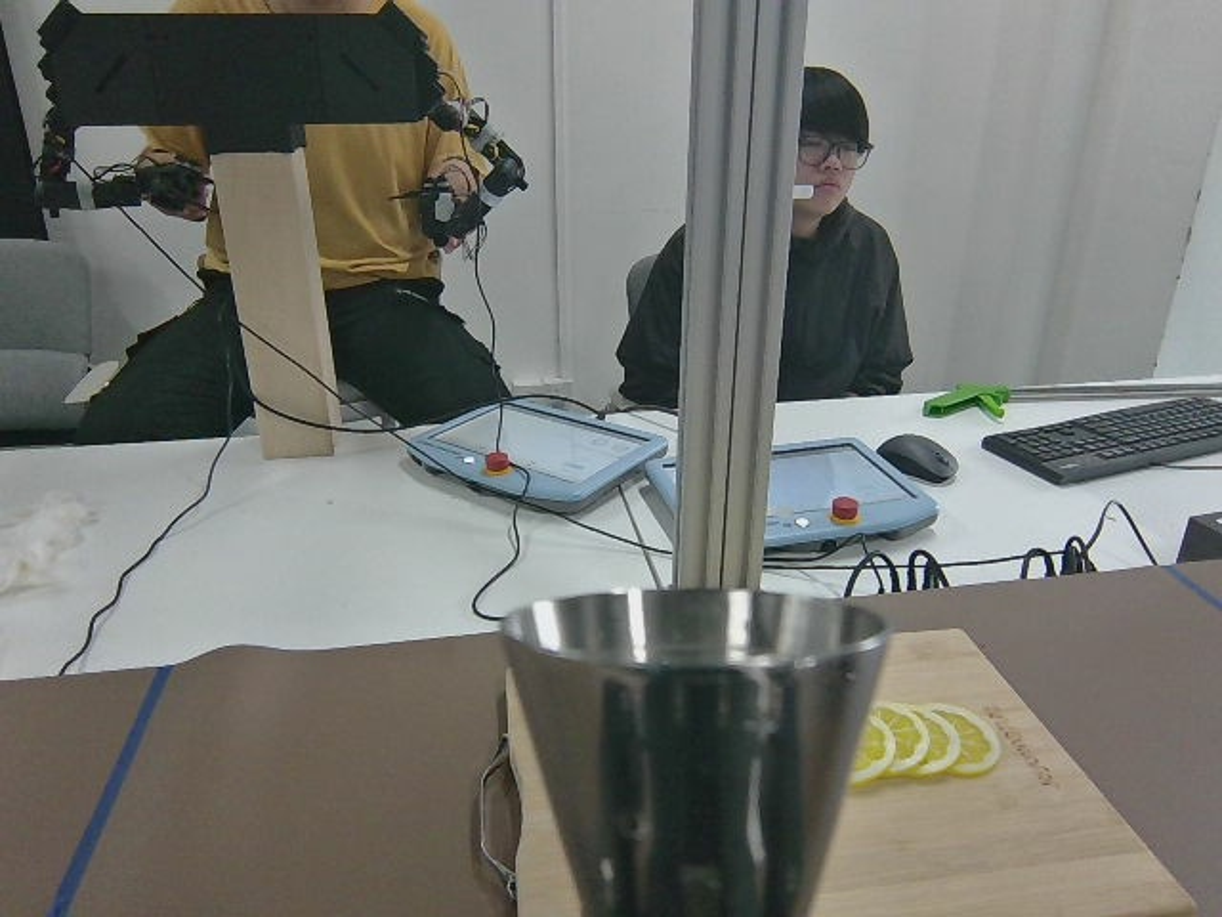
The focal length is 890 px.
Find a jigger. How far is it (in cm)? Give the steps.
Location: (701, 810)
Edge pixels: (537, 753), (852, 753)
Span in pixels = 852 − 537 = 315 px
Physical span ≈ 8.9 cm
Depth = focal length × physical span / span in pixels = 890 × 8.9 / 315 = 25.1 cm
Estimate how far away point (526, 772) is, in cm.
51.0
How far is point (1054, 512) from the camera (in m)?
1.07
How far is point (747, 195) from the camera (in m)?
0.54
